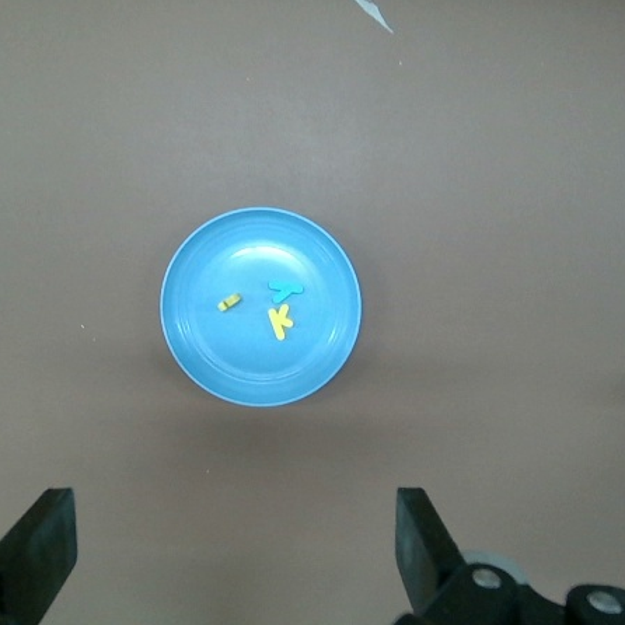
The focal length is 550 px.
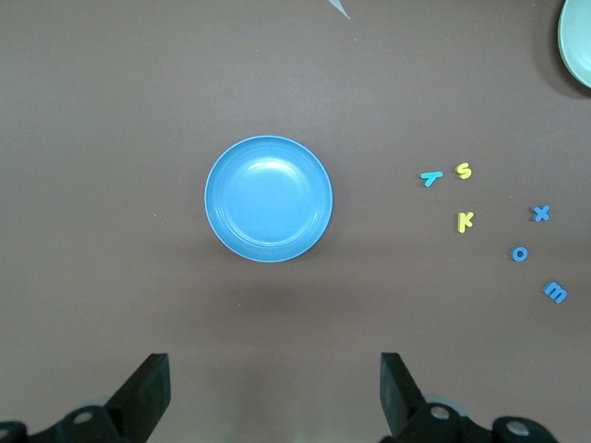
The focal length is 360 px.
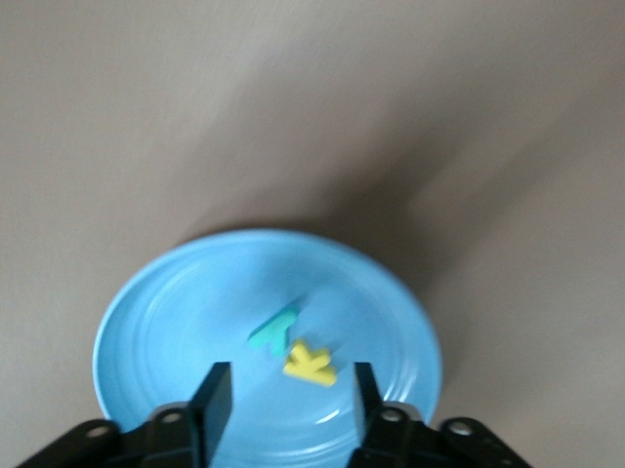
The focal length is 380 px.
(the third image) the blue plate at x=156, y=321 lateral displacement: left 81 millimeters
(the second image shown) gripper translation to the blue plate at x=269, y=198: left 37 millimeters, up 69 millimeters and forward 413 millimeters
